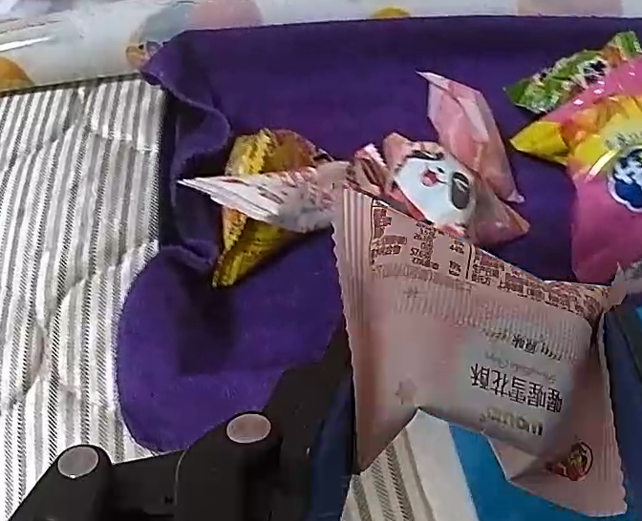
Checking: how far is the panda-print packet @ (x=423, y=188) from my camera right now in cm? Just the number.
Answer:
21.5
Given 60 centimetres, is the pink-and-yellow bag @ (x=624, y=178) nearer the camera than that?
Answer:
Yes.
Is the pale pink packet @ (x=481, y=350) in front of pixel (x=532, y=94), as seen from the camera?
Answer:
Yes.
Tell me how far into the scene pixel (x=246, y=90) sits, measured from the camera. In cm, please. Just the number.
Answer:
32.3
Tell me the distance from the viewpoint to the gold wrapper @ (x=252, y=249). In cm, please. Just the number.
Answer:
24.9
How far is the purple towel @ (x=251, y=331) from where the picture was taken in cm? Just the number.
Answer:
24.8
What distance is the green packet @ (x=576, y=69) from the camera at in cm? Just the number.
Answer:
28.1
depth of pixel (x=177, y=435)
In cm, please. Just the number.
Answer:
21.6
